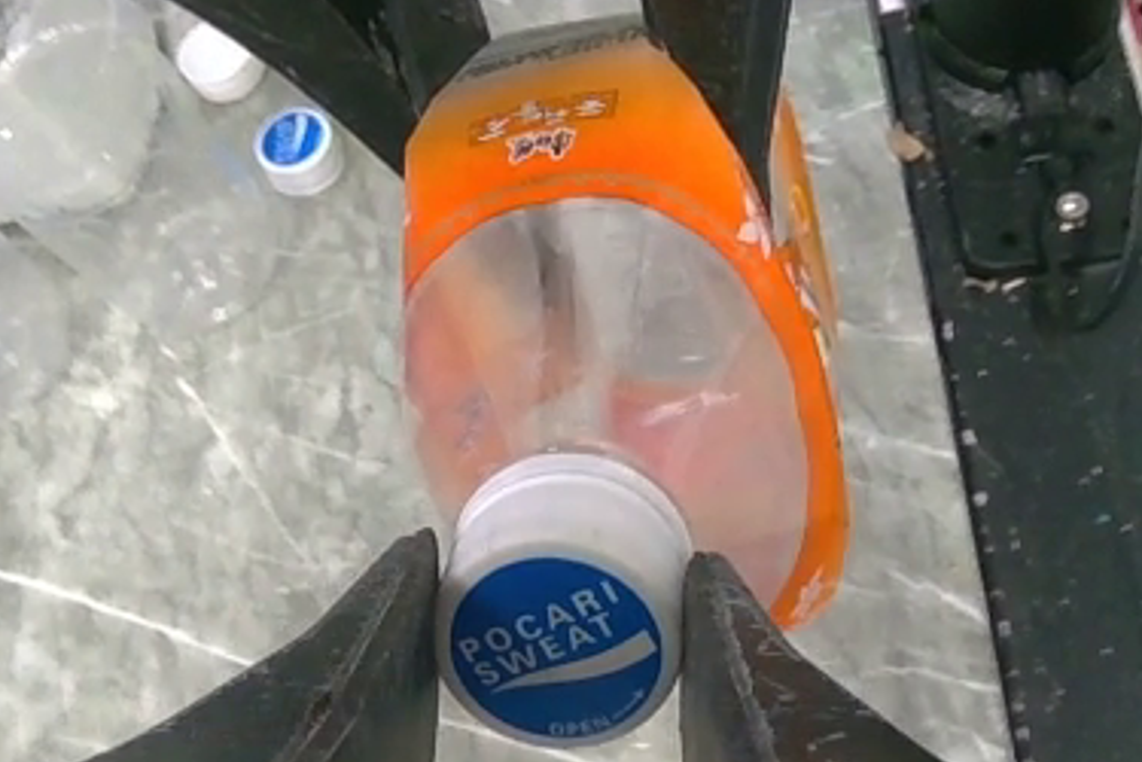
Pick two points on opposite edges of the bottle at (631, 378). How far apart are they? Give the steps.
Actual size ~ 6.5 cm
Edge pixels: (406, 394), (825, 366)
Apparent size = sqrt((825 - 406)**2 + (394 - 366)**2) = 420 px
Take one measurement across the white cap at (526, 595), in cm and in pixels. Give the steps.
Actual size ~ 2.8 cm
Edge pixels: (442, 587), (679, 611)
Apparent size = sqrt((679 - 442)**2 + (611 - 587)**2) = 238 px
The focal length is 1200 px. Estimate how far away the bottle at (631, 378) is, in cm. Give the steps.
Distance from the camera = focal length * actual size / apparent size = 1200 * 6.5 / 420 = 18.6 cm
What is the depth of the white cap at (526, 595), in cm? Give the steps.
Distance from the camera = focal length * actual size / apparent size = 1200 * 2.8 / 238 = 14.1 cm
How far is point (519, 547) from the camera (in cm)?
13.5
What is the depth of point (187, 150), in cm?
46.3
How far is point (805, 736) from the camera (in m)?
0.09
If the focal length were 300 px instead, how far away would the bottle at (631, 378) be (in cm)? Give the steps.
Distance from the camera = focal length * actual size / apparent size = 300 * 6.5 / 420 = 4.6 cm
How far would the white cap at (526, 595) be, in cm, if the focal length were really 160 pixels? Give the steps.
Distance from the camera = focal length * actual size / apparent size = 160 * 2.8 / 238 = 1.9 cm
